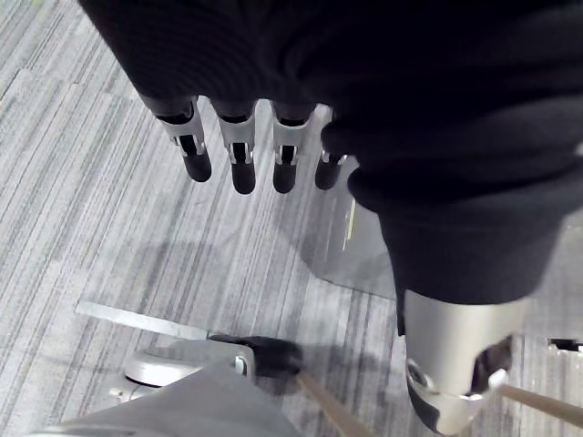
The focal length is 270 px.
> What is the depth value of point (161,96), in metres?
0.078 metres
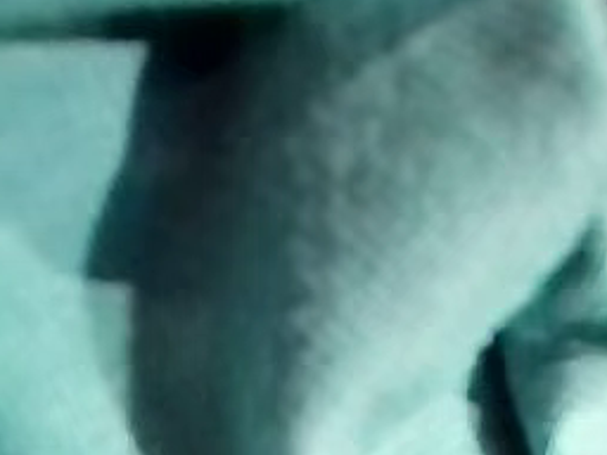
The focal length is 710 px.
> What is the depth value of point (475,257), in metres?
0.035 metres
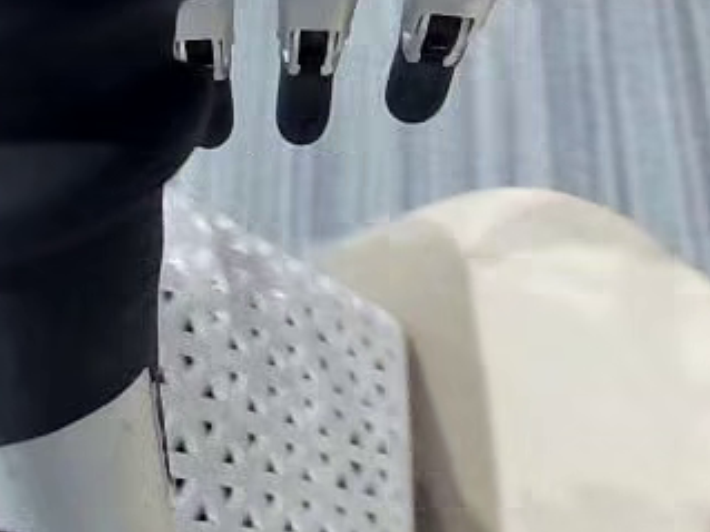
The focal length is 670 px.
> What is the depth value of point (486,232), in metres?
0.238 metres
